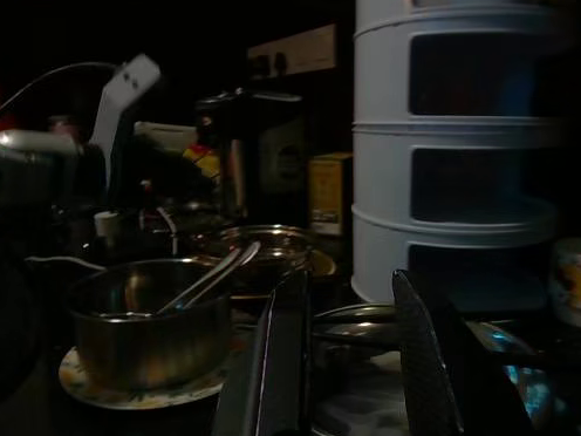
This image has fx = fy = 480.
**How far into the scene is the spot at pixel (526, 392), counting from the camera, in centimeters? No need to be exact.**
26 cm

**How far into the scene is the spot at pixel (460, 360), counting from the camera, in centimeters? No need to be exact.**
7 cm

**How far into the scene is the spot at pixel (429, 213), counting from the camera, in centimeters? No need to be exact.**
51 cm

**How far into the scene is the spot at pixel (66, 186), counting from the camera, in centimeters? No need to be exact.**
40 cm

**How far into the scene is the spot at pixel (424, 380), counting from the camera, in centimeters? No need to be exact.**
8 cm

